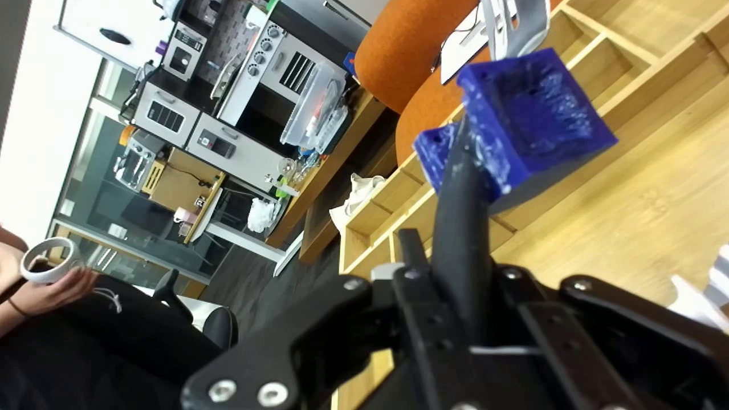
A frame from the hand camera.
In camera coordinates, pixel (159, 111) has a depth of 1.84m.
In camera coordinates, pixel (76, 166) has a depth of 3.57m.
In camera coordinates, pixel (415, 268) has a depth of 0.13m.
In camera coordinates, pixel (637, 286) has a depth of 0.22m.
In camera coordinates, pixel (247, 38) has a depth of 1.88m.
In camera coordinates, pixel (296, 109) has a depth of 1.86m.
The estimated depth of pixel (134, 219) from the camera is 4.17m.
